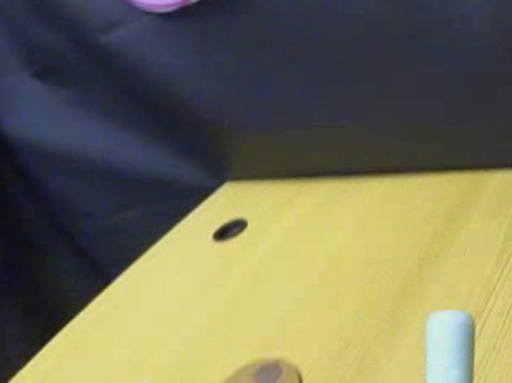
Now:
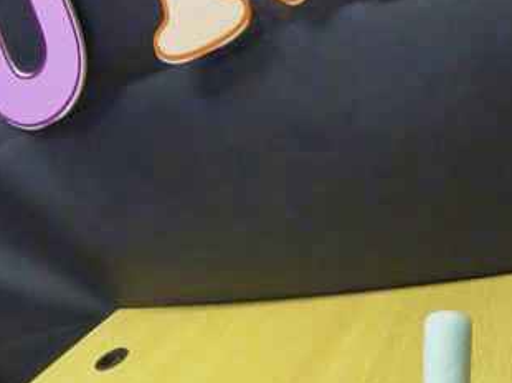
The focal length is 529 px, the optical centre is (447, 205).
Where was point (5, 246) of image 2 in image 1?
[126, 125]
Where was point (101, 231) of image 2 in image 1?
[232, 110]
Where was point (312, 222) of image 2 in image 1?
[450, 108]
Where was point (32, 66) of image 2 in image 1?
out of view
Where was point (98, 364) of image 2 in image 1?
[215, 235]
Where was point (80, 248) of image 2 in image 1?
[198, 123]
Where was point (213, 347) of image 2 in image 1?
[343, 219]
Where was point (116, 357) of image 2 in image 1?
[234, 228]
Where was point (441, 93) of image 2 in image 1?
out of view
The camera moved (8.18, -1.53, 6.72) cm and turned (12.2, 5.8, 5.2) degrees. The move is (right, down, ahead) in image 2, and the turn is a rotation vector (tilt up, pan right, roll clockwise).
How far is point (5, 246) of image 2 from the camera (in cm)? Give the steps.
Match in image 1: (126, 125)
Lens distortion: too large to triangulate
Estimated depth ≈ 53.4 cm
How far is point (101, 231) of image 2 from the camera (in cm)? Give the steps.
Match in image 1: (232, 110)
Lens distortion: too large to triangulate
Estimated depth ≈ 57.7 cm
